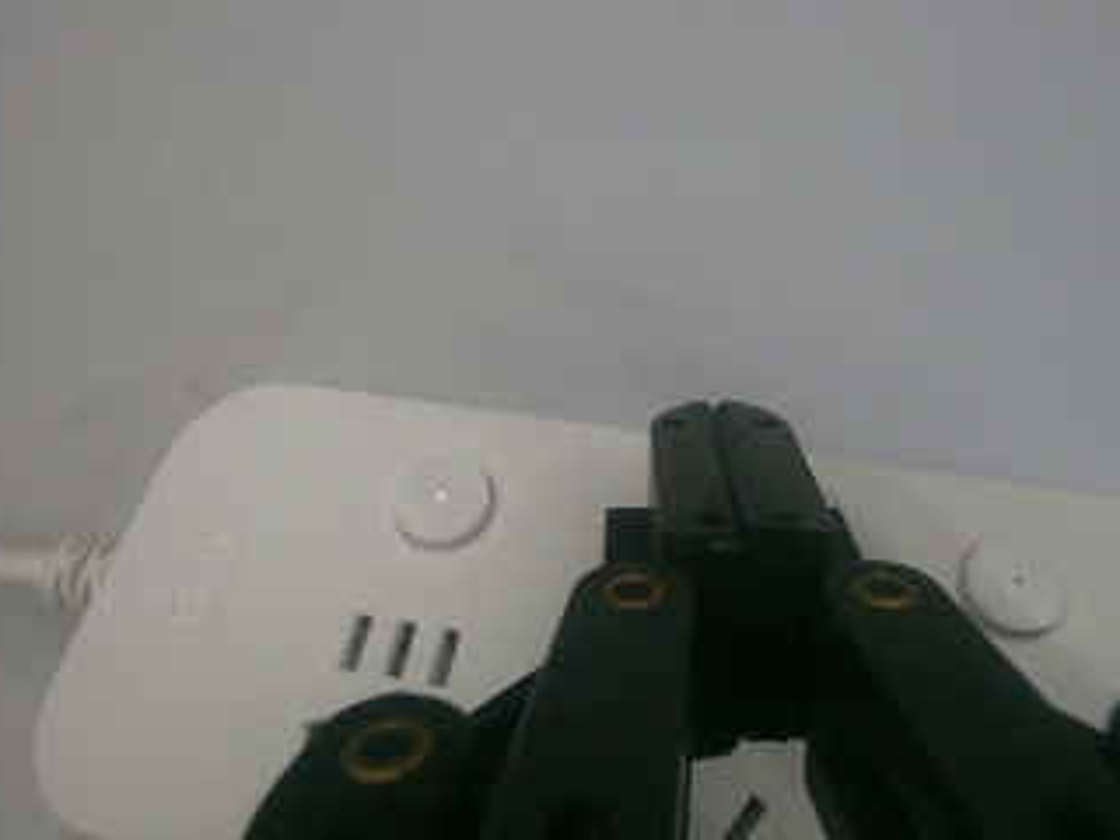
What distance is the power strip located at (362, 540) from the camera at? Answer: The power strip located at (362, 540) sits about 11.2 cm away.
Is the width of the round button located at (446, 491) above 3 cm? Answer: No.
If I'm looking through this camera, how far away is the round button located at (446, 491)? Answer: Its depth is about 11.4 cm.
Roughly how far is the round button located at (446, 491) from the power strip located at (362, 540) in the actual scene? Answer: Estimated: 1.4 cm.
